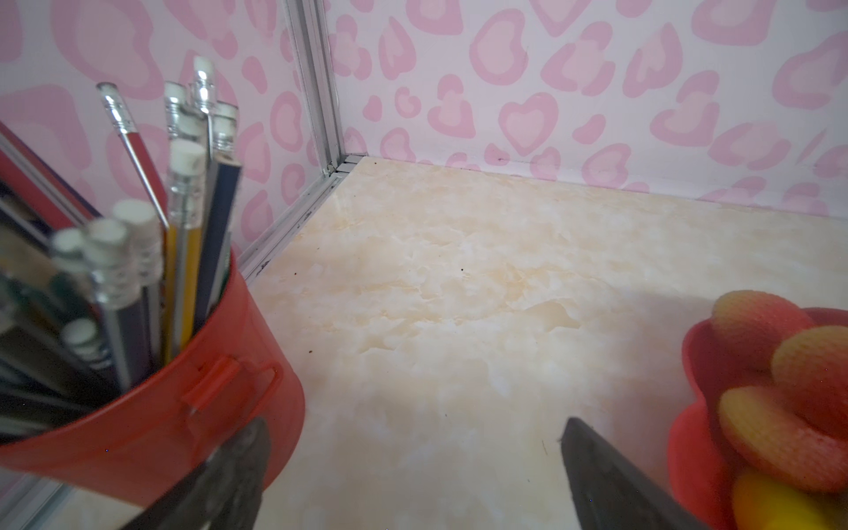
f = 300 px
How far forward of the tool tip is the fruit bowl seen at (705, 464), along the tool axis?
2.7cm
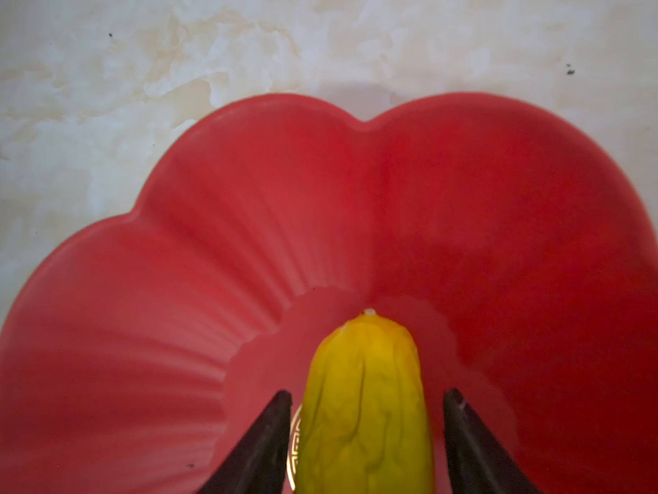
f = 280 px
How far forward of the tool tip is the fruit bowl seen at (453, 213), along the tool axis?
3.2cm
